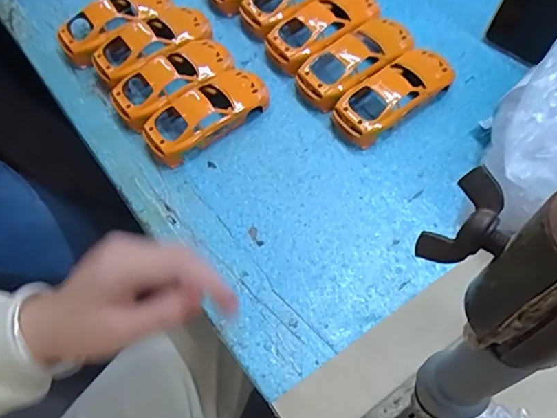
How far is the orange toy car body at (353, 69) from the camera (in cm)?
46.2
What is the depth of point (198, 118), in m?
0.431
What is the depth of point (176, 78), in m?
0.445
